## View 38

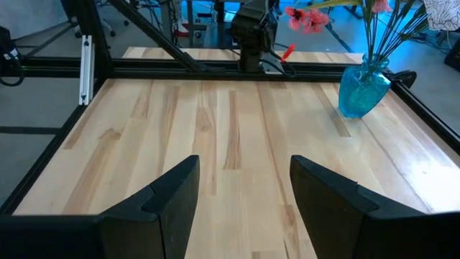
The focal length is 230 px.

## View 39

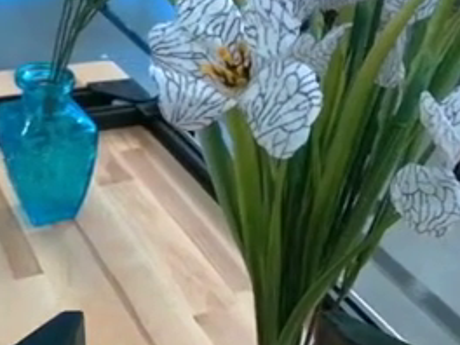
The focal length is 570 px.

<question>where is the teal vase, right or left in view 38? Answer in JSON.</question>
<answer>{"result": "right"}</answer>
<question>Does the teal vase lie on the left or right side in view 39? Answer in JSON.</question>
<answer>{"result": "left"}</answer>
